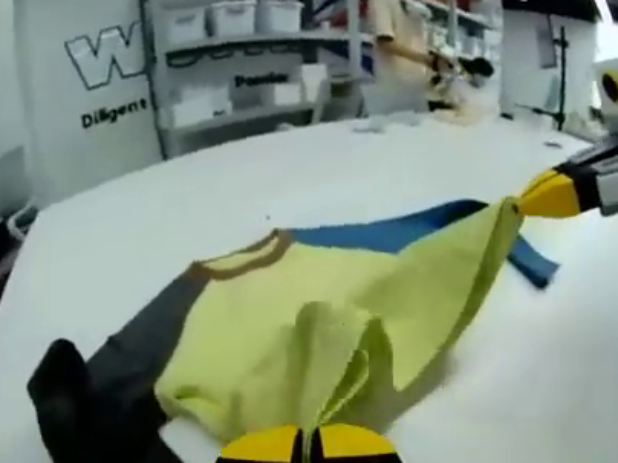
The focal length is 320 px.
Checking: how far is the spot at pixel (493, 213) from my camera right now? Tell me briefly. 8 in from the camera.
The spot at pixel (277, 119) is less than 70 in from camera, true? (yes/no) No.
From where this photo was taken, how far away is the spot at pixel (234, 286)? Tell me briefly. It's about 14 in away.
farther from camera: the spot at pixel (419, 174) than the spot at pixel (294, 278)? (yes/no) Yes.
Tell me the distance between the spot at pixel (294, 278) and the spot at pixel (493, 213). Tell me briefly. Estimated: 9 in.
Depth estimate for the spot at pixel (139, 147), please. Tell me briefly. The depth is 88 in.
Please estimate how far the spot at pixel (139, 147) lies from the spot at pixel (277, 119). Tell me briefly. I get 45 in.
